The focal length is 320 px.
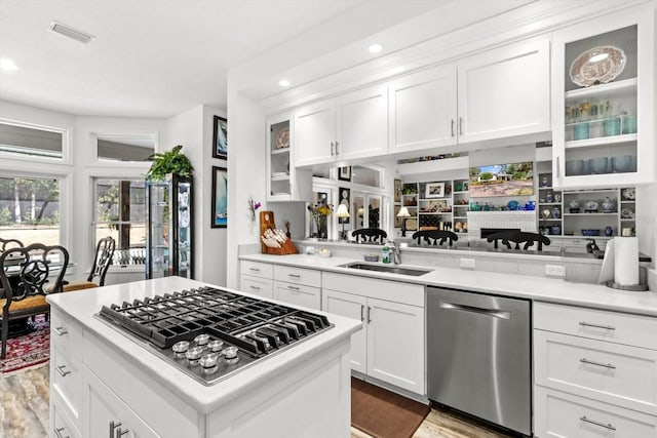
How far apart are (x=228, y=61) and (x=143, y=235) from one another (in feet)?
10.8

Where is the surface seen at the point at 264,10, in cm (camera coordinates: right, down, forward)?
(-48, -156, 240)

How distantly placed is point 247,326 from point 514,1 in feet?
7.60

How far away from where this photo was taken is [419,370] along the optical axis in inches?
84.3

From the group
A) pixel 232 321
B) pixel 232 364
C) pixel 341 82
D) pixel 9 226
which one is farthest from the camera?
pixel 9 226

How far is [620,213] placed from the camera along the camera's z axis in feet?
7.29

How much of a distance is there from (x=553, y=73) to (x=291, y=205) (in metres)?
2.80

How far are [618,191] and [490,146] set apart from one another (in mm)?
883

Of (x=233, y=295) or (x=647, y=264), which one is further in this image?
(x=647, y=264)

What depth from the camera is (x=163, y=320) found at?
1.16 meters

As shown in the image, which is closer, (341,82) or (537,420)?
(537,420)

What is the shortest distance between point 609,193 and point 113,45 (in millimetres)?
4175

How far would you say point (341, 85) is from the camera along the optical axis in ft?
9.98

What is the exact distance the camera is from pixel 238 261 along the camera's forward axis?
3.40 metres

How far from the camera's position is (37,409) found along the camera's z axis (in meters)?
2.18

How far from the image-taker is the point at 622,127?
1854 mm

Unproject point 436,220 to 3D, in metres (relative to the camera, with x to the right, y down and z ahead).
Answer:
(1.00, 0.01, 2.97)

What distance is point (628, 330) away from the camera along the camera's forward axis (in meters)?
1.51

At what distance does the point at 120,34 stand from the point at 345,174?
2367 mm

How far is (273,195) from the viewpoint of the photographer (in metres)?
3.69

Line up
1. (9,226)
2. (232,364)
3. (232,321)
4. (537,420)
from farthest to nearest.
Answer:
(9,226)
(537,420)
(232,321)
(232,364)

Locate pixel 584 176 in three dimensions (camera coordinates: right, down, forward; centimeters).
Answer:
(157, -26, 196)

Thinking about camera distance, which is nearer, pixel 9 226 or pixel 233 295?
pixel 233 295
